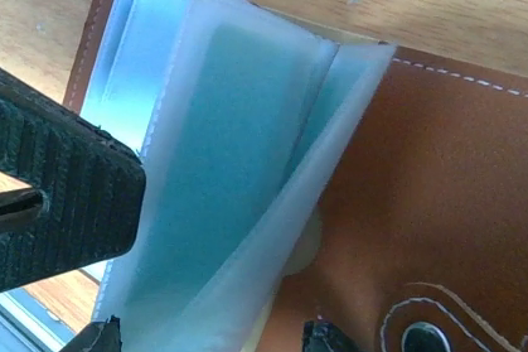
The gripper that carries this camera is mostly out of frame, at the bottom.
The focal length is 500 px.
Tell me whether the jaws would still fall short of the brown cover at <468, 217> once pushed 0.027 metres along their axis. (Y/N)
N
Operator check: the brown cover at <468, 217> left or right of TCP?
right
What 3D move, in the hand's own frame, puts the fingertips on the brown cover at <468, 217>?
0.051 metres to the right, 0.021 metres up and 0.014 metres forward
